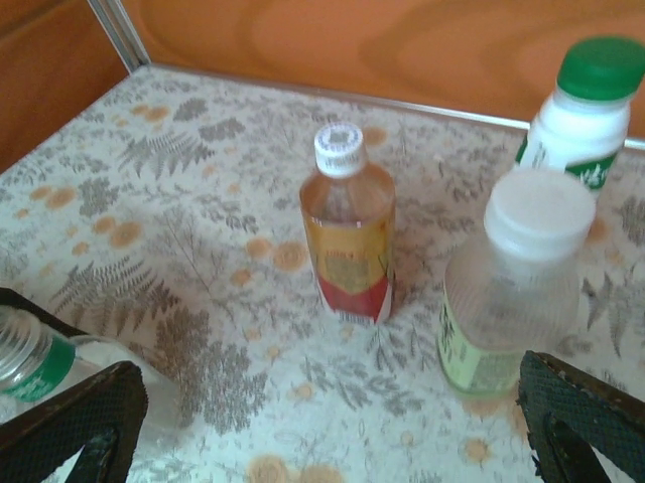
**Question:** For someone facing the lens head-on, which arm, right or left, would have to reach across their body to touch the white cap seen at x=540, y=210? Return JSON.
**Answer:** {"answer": "right"}

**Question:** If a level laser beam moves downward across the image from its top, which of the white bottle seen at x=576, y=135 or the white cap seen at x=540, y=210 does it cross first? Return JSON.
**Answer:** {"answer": "the white bottle"}

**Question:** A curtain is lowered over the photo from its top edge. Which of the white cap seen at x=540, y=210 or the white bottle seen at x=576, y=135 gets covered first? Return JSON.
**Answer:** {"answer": "the white bottle"}

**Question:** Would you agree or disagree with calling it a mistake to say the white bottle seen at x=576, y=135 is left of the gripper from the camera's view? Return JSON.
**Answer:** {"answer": "agree"}

